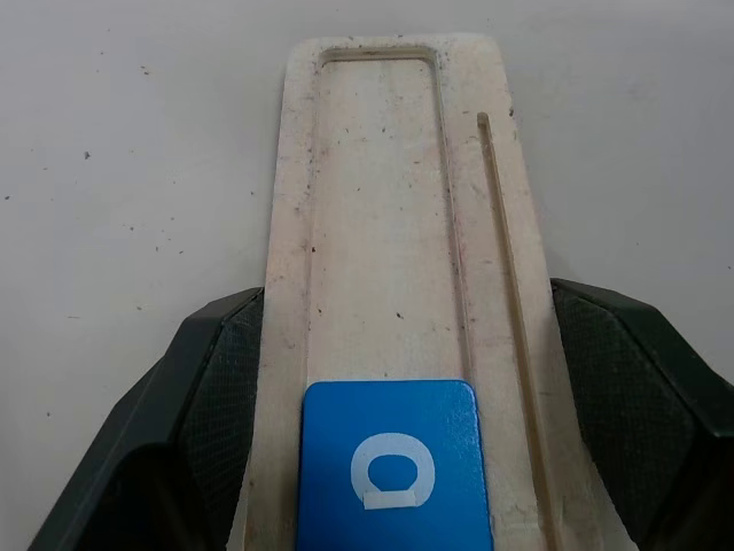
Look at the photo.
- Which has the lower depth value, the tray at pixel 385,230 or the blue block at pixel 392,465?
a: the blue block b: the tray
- a
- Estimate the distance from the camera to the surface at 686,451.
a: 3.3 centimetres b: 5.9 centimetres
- b
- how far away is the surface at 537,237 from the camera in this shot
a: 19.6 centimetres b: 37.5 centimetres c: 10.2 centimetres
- c
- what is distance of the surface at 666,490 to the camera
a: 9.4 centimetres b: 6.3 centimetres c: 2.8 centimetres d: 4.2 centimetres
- b
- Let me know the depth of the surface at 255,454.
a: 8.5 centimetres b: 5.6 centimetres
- a
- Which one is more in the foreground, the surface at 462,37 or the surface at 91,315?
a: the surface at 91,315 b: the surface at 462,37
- a
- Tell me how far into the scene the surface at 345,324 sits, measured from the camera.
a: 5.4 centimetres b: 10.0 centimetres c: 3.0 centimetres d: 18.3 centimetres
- b
